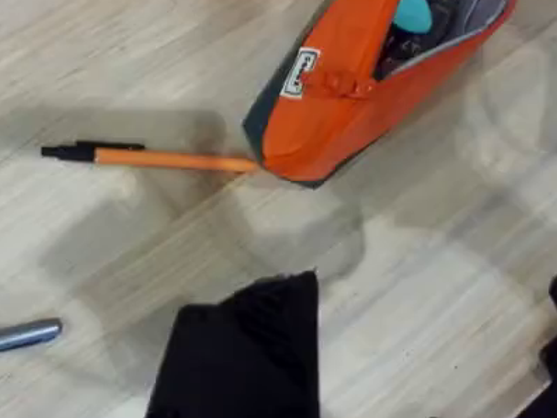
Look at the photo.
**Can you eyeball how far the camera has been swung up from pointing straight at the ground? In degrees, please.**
17°

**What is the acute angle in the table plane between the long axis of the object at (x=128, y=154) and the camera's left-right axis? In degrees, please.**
2°

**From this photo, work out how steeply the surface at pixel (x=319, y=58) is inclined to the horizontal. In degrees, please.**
63°

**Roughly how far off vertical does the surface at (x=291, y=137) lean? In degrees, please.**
34°

